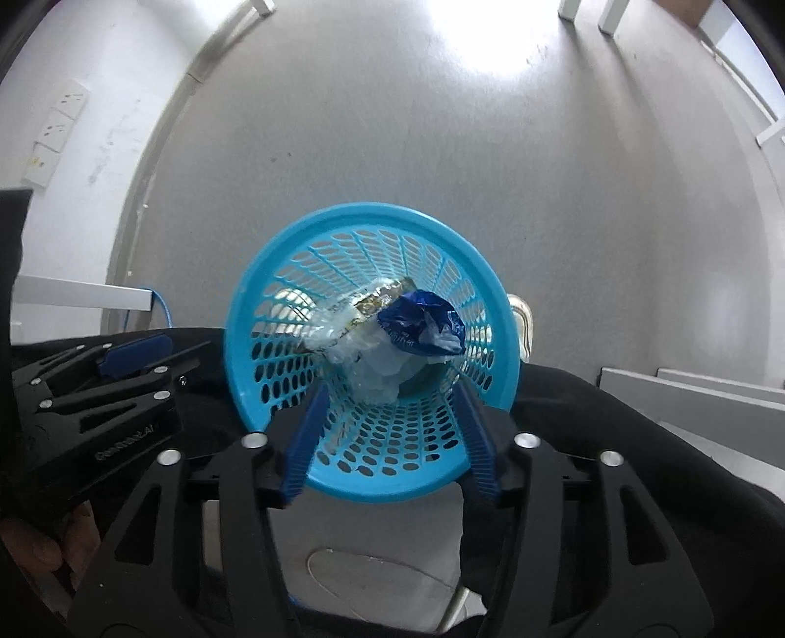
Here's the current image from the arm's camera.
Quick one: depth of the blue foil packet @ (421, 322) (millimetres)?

Close to 361 mm.

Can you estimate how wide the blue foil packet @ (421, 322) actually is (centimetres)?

8.6 cm or so.

